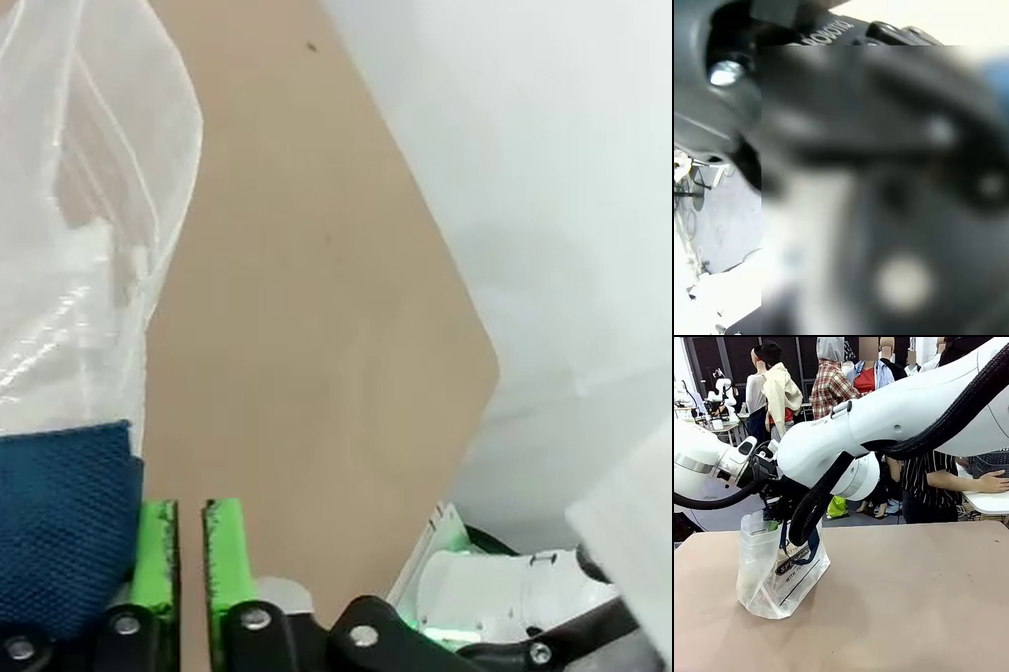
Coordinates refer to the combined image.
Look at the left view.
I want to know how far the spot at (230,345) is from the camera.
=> Roughly 50 cm from the viewpoint.
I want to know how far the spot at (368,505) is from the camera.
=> Roughly 59 cm from the viewpoint.
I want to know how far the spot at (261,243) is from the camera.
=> Roughly 56 cm from the viewpoint.
